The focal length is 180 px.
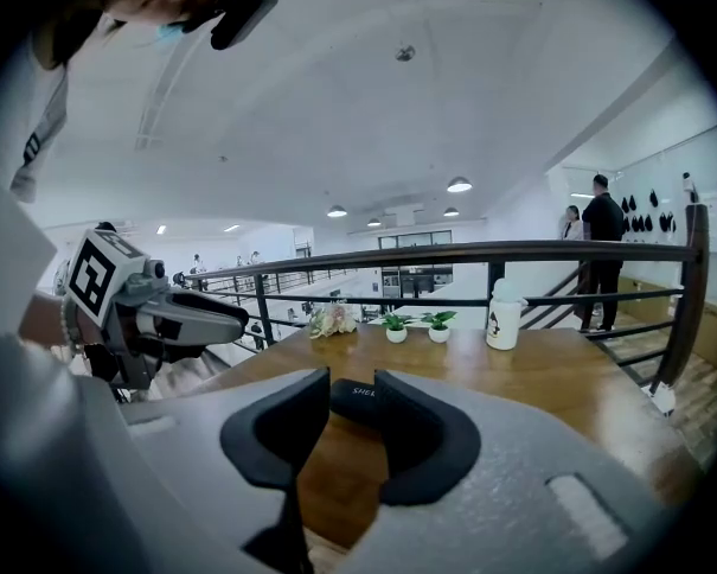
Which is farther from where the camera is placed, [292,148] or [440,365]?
[292,148]

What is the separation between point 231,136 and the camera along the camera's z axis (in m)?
2.085

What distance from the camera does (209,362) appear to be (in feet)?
5.329

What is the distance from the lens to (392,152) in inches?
126.85

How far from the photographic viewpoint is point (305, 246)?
5.325 metres

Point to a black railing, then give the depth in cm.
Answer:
(468, 256), 60.7 cm

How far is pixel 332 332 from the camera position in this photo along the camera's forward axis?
2.024ft

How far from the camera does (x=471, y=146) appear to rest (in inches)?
105.64

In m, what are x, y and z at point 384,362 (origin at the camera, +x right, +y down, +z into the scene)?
(0.067, 0.192, 0.436)

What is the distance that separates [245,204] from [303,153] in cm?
170.3

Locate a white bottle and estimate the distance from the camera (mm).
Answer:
(504, 314), 377 mm

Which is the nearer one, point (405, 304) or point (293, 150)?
point (405, 304)

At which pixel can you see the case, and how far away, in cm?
(353,397), 26.4 cm

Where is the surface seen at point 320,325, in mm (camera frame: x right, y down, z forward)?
(-135, 138, 622)

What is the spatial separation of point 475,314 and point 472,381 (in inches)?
17.07

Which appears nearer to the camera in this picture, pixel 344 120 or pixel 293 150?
pixel 344 120

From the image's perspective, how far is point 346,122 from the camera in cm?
242.9

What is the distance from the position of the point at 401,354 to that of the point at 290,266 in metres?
0.773

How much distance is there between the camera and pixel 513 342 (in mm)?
376

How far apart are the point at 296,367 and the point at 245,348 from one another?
1447mm
